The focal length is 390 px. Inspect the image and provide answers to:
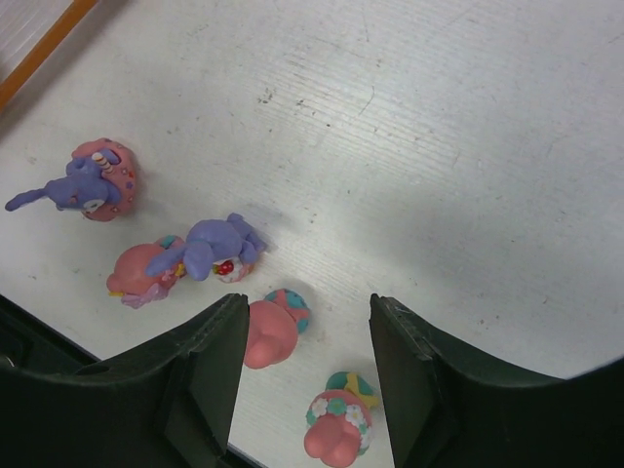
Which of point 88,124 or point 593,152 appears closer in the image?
point 593,152

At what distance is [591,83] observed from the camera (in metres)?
0.221

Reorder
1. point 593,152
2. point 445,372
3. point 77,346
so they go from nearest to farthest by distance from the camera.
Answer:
point 445,372, point 593,152, point 77,346

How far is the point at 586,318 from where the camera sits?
237 mm

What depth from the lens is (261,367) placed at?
231mm

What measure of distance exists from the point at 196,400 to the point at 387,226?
0.197 m

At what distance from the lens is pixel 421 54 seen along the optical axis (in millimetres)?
242

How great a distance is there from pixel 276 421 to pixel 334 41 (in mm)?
286

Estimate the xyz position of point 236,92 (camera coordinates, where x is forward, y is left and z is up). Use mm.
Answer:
(278, 53, 102)

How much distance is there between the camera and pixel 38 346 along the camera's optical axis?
0.360m

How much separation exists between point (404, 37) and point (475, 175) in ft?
0.327

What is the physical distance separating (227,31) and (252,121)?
0.066 meters

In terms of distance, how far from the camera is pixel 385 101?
0.827ft

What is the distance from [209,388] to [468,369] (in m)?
0.062

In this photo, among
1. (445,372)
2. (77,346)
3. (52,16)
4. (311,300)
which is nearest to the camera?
(445,372)

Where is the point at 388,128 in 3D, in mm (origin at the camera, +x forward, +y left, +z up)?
(254, -52, 69)

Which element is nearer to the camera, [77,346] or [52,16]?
[52,16]

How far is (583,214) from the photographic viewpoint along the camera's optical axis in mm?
230

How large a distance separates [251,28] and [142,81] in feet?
0.316

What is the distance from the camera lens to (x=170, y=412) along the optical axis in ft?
0.230

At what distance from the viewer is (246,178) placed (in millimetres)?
285

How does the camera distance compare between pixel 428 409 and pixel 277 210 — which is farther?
pixel 277 210

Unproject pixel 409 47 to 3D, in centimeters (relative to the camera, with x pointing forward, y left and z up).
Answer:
(24.4, -6.3, 11.9)
